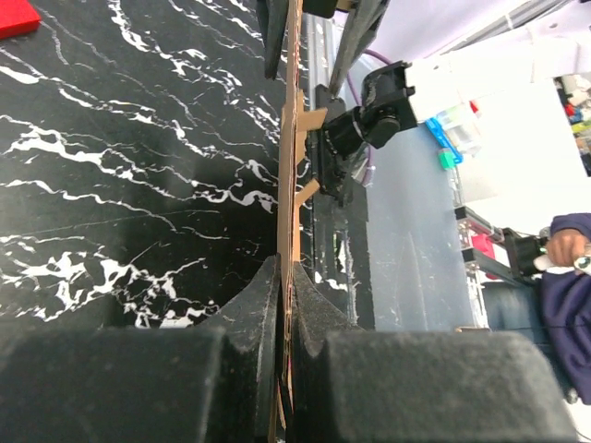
[request] camera distance: pixel <440, 138> less than pixel <466, 382>? Answer yes or no.
[reply] no
[request] Is the camera more than 21 in away from pixel <446, 287>? Answer yes or no.
[reply] yes
[request] Which one's nearer, pixel <35, 233> or pixel <487, 58>?
[reply] pixel <35, 233>
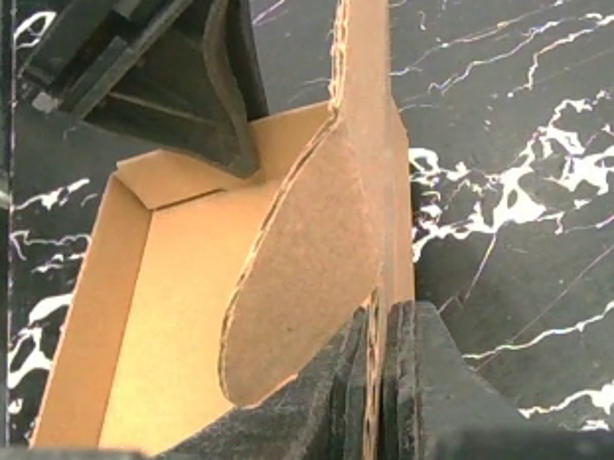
[request] camera distance: pixel <601, 293> less than pixel <506, 68>? Answer yes or no.
[reply] yes
[request] Is the camera more than 7 in away from pixel <301, 87>? Answer yes or no.
[reply] yes
[request] Which one's nearer, pixel <196, 226> or pixel <52, 131>?
[reply] pixel <196, 226>
